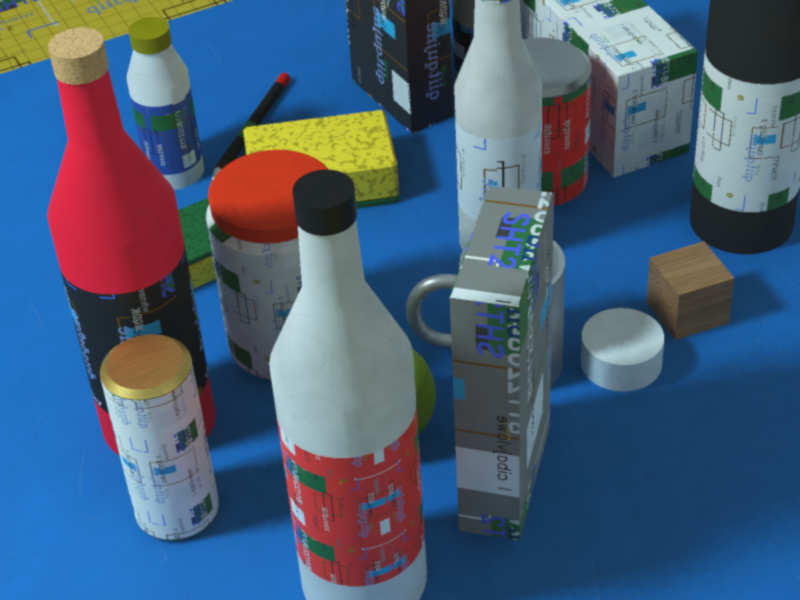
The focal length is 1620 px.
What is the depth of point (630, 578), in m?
0.971
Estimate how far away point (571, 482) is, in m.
1.028
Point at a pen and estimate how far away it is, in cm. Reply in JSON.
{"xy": [252, 121], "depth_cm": 131.3}
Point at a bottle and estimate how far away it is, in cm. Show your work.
Pixel: (163, 103)
Edge pixels: (147, 17), (177, 188)
Span in pixels = √((177 - 147)² + (188 - 17)²) = 174 px
Actual span ≈ 13.9 cm
Depth = focal length · actual span / span in pixels = 1620 · 13.9 / 174 = 129.4 cm
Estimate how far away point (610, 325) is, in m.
1.095
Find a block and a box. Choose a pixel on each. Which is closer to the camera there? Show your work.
Block: pixel (689, 290), depth ≈ 109.2 cm
Box: pixel (502, 359), depth ≈ 89.2 cm
Depths: 89.2 < 109.2
Closer to the camera: box
